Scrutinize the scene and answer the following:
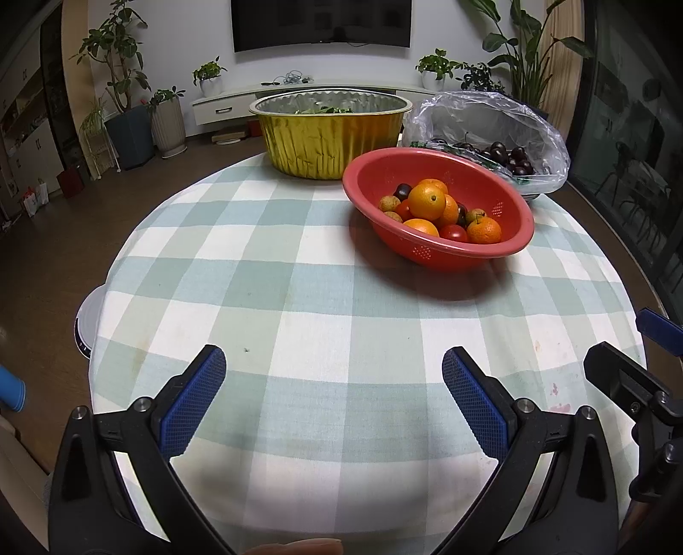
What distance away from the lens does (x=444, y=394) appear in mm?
156

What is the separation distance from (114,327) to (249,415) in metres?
0.17

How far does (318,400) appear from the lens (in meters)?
0.16

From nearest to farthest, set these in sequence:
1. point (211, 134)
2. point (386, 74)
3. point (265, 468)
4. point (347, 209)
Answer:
point (265, 468), point (347, 209), point (386, 74), point (211, 134)

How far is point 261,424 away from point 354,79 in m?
2.27

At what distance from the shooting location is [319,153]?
0.31 m

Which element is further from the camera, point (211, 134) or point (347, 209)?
point (211, 134)

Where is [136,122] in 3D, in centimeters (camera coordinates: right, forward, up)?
(-161.1, 142.7, 124.0)

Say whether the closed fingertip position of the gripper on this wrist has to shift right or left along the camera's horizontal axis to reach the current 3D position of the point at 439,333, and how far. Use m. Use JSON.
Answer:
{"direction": "right", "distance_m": 0.082}

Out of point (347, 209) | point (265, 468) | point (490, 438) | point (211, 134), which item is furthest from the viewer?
point (211, 134)

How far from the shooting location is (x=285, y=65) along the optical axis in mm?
1582

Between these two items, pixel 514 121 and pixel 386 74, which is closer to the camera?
pixel 514 121

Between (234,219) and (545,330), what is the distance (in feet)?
1.15

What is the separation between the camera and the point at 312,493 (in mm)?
114

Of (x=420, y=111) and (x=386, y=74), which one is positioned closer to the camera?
(x=420, y=111)

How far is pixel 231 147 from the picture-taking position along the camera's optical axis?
1.75 meters

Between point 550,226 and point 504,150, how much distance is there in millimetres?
161

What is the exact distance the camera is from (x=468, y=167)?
10.89 inches

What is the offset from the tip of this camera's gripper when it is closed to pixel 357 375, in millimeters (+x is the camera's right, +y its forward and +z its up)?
(17, 38, -33)

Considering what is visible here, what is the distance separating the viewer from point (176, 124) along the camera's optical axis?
1.59 m

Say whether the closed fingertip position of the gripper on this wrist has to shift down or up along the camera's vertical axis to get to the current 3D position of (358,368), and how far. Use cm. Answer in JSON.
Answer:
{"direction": "down", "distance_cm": 3.0}

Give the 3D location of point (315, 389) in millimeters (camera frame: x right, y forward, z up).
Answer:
(-12, 162, -76)

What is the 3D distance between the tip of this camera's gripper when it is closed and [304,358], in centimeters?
5.6

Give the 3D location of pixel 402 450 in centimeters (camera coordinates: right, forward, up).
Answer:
(4.3, 13.1, -10.9)

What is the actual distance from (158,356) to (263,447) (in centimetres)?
11.2

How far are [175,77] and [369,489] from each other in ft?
8.35

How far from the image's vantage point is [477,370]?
0.284 ft
